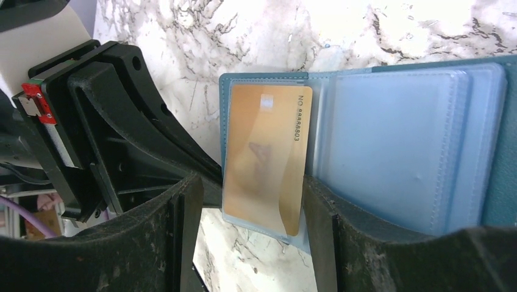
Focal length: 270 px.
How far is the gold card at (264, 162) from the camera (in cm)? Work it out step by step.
Real size ≈ 8.4 cm
Edges: (258, 225), (272, 85)
Apparent size = √((272 - 258)² + (225 - 85)²) = 141 px
Distance from the camera = focal length · real size / apparent size = 270 · 8.4 / 141 = 16.1 cm
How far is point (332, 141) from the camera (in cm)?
12.8
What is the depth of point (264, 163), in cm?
15.4
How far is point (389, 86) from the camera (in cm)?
10.6
